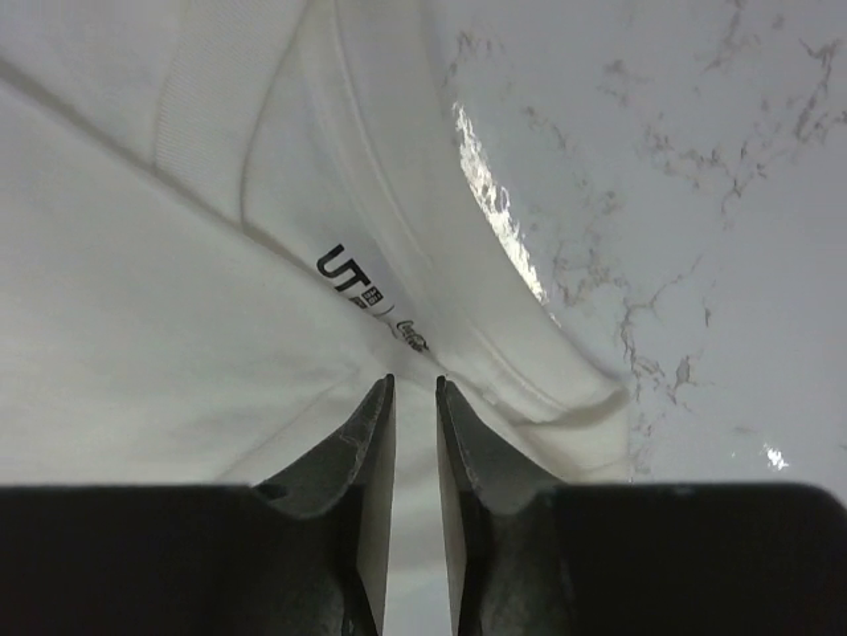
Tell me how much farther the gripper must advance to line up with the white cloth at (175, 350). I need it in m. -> The white cloth at (175, 350) is 0.017 m ahead.
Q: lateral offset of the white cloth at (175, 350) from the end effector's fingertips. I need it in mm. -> It's 75 mm left.
